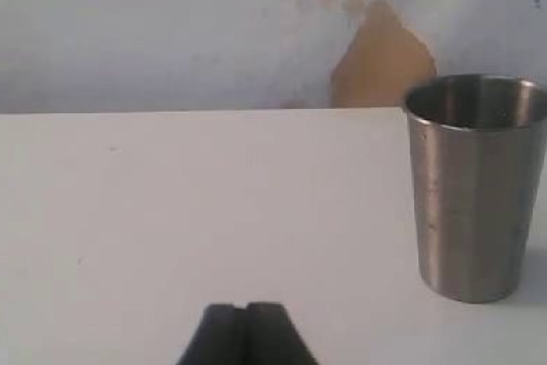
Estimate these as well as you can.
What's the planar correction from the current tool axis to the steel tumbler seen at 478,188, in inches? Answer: You'd move 5.3 in to the right and 3.2 in down.
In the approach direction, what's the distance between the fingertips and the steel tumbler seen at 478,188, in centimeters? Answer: 25.7 cm forward.
